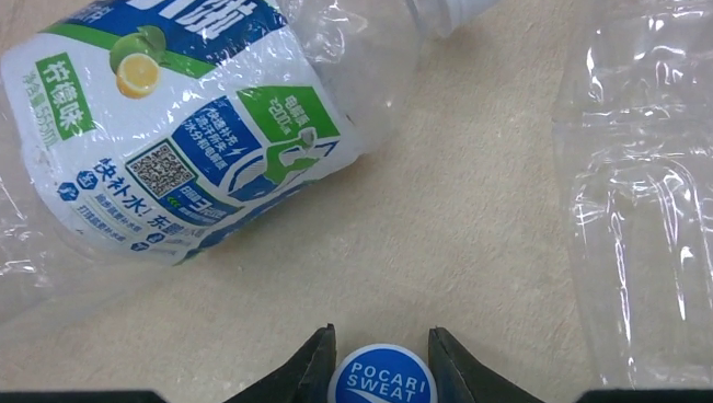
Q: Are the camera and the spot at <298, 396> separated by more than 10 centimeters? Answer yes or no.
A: No
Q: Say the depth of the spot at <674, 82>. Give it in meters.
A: 0.143
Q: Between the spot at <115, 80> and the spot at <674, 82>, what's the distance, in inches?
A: 6.2
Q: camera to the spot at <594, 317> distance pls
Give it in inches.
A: 5.5
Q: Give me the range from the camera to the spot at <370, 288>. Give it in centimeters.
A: 15.8
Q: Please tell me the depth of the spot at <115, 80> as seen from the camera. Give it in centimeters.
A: 11.6
